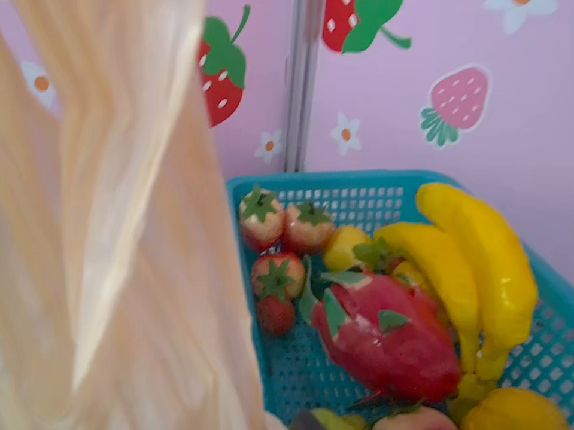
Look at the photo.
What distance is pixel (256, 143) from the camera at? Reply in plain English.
The estimated depth of pixel (256, 143) from the camera is 72.2 centimetres.

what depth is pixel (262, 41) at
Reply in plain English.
The depth of pixel (262, 41) is 63.9 centimetres.

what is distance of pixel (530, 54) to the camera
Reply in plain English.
The range from the camera to pixel (530, 54) is 47.2 centimetres.

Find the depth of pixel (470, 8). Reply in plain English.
The estimated depth of pixel (470, 8) from the camera is 50.0 centimetres.

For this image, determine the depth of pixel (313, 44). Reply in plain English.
Looking through the camera, pixel (313, 44) is about 66.8 centimetres away.

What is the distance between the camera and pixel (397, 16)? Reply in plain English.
The camera sees pixel (397, 16) at a depth of 56.2 centimetres.

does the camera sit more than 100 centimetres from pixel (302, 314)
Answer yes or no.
No

